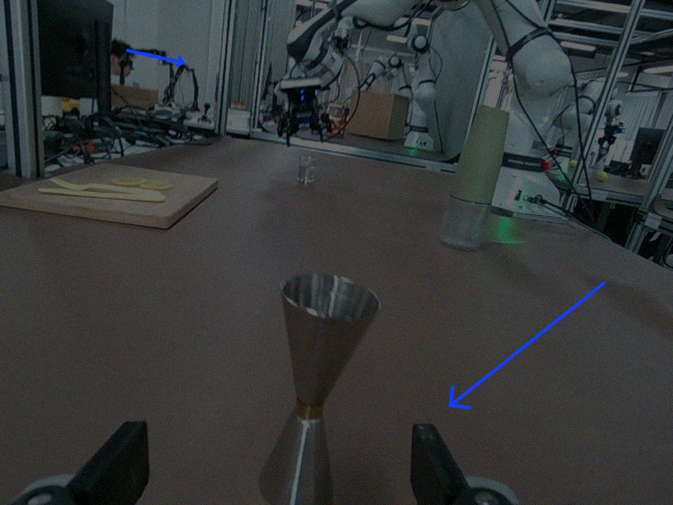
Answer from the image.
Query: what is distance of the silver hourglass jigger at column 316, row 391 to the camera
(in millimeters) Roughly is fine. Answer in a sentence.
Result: It's 217 mm away.
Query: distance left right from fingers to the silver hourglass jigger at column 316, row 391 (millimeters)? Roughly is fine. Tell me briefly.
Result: Should be 14 mm right.
